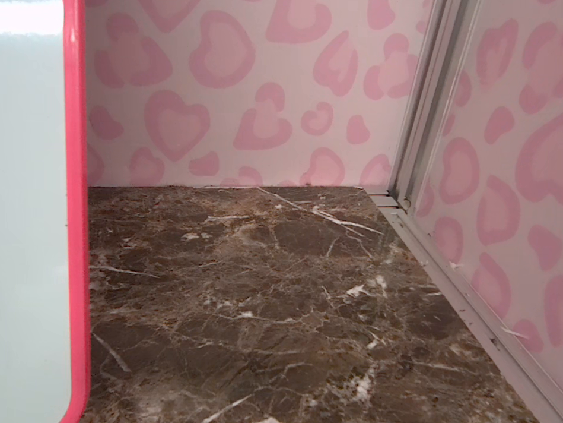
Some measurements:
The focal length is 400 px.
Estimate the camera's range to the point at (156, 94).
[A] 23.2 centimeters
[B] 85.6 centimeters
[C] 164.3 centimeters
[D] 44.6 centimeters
D
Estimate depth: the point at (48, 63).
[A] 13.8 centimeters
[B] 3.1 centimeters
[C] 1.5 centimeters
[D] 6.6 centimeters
A
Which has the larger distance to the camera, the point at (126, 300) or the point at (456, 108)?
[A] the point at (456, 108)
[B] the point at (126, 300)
A
